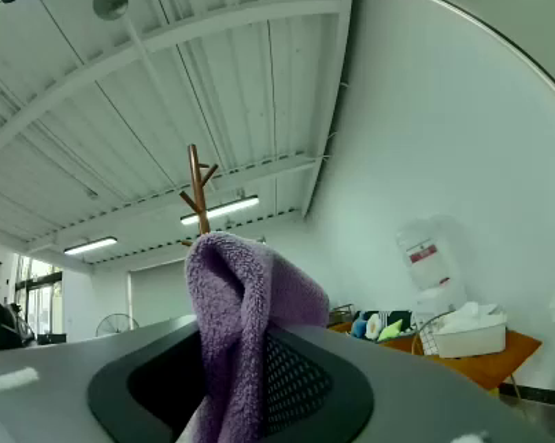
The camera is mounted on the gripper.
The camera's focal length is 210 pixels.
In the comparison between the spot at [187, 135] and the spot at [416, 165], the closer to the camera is the spot at [416, 165].
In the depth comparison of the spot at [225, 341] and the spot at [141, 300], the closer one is the spot at [225, 341].
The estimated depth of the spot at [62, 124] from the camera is 1.17 meters.
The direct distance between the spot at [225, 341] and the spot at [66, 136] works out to 2.47 meters.
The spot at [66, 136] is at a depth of 1.29 meters.
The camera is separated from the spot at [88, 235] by 2.70 meters.
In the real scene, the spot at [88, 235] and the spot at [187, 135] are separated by 2.71 meters, point to point.
